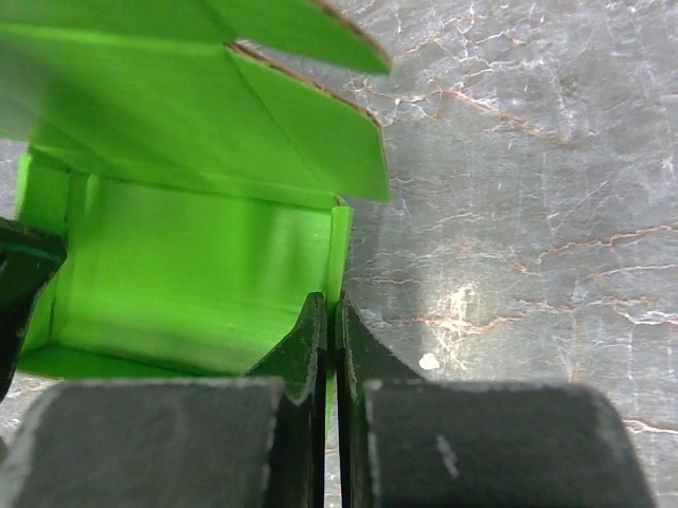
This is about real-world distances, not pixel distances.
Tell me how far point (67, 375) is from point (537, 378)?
0.178 meters

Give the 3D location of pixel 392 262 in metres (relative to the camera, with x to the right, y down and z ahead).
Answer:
(0.021, 0.003, 0.160)

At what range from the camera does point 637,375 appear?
0.149m

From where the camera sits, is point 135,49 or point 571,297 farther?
point 571,297

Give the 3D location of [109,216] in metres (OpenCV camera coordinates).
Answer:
(-0.095, -0.016, 0.172)

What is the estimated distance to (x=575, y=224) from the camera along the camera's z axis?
152mm

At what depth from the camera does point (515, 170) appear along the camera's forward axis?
0.506ft

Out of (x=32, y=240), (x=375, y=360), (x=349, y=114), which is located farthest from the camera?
(x=32, y=240)

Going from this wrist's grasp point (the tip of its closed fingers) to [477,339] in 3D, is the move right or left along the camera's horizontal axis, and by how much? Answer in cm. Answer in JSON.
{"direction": "right", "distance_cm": 5.5}

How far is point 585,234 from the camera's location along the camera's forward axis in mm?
151

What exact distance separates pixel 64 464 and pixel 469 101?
0.162 metres

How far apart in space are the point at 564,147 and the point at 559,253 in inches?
1.54

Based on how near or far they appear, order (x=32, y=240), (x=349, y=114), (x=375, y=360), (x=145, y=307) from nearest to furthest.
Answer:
(x=375, y=360) < (x=349, y=114) < (x=32, y=240) < (x=145, y=307)

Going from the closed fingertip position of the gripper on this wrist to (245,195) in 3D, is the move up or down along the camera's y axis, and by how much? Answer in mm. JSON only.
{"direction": "up", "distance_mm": 42}

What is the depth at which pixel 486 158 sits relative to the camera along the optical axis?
0.156 m

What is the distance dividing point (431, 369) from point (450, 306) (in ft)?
0.084

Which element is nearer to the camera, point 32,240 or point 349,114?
point 349,114

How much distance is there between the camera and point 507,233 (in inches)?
6.09

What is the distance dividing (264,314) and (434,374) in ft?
0.231

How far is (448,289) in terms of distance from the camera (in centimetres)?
15.8

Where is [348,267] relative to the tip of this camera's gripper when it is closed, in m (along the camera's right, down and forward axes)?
(0.006, -0.013, 0.013)

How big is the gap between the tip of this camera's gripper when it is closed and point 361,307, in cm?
1.7

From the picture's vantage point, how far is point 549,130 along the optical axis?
15.3cm

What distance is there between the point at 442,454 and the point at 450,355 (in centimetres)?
13.4

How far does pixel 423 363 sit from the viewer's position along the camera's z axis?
0.521 ft

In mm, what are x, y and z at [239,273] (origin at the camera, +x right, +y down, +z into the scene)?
(-39, 8, 167)
